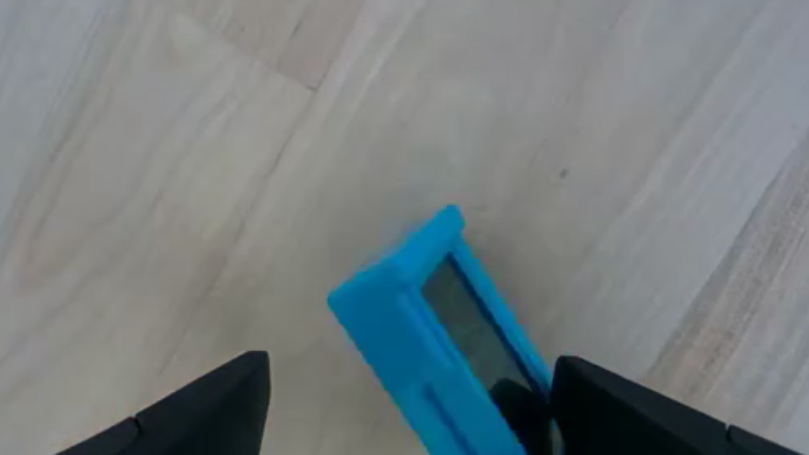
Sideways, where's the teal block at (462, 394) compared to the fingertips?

0.6 centimeters to the right.

